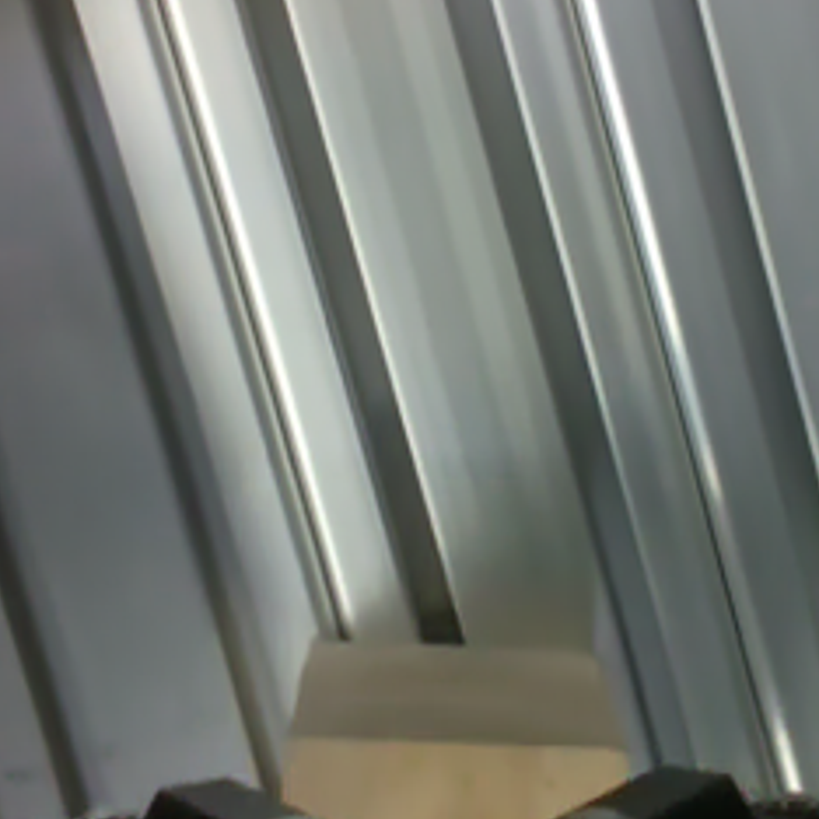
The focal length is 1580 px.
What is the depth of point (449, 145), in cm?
31.7
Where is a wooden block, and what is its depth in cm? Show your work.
Position in the image: (456, 740)
Endpoints: (289, 747), (628, 756)
Size in pixels = √((628 - 289)² + (756 - 747)²) = 339 px
Actual size ≈ 5.8 cm
Distance from the camera = focal length × actual size / size in pixels = 1580 × 5.8 / 339 = 27.0 cm
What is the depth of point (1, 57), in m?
0.31
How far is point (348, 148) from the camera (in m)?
0.32
